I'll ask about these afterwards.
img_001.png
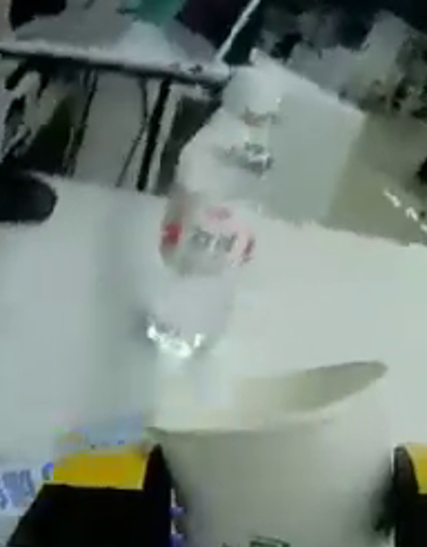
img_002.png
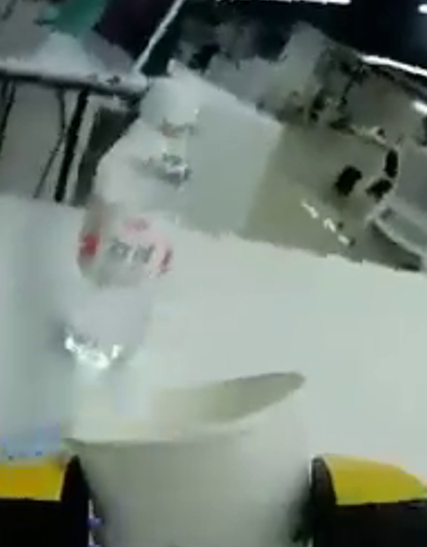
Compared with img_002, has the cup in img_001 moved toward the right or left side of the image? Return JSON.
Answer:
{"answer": "right"}
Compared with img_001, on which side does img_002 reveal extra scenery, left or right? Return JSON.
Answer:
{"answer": "right"}
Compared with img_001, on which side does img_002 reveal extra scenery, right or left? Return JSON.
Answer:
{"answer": "right"}
